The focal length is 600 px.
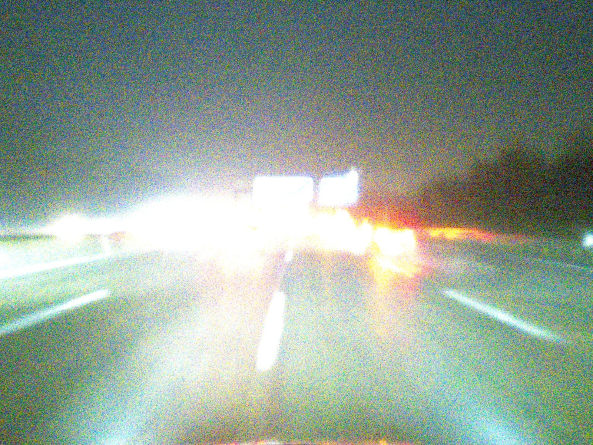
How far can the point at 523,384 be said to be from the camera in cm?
578

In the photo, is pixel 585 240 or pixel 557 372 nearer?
pixel 557 372

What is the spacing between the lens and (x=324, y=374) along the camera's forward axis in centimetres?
603

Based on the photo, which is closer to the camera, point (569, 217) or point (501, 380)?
point (501, 380)

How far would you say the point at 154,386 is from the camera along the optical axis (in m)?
5.53

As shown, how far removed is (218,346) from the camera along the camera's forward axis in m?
7.16

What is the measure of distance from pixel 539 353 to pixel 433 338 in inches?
53.6

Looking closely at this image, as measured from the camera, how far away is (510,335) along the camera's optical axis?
8049 millimetres

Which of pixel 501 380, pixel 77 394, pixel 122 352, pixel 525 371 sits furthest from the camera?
pixel 122 352

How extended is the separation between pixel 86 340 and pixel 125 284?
639 cm

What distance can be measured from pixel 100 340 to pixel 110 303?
3503 mm

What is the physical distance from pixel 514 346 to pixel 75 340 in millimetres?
5537

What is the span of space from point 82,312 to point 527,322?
7.09 metres

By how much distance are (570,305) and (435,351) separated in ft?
17.9

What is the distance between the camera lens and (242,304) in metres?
11.0

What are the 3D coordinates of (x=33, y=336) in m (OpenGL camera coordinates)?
(-3.43, -1.42, -7.80)

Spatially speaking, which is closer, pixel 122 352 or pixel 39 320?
pixel 122 352

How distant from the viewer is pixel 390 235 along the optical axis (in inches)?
1025

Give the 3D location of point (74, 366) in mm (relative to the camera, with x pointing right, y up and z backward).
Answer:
(-2292, -1420, -6177)

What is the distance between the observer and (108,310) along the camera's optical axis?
389 inches

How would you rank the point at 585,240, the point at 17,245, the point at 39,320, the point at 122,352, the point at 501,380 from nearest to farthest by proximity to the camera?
the point at 501,380, the point at 122,352, the point at 39,320, the point at 17,245, the point at 585,240

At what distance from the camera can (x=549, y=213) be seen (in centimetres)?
4943

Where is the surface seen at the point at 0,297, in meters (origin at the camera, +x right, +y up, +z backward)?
(-5.71, -1.37, -11.50)
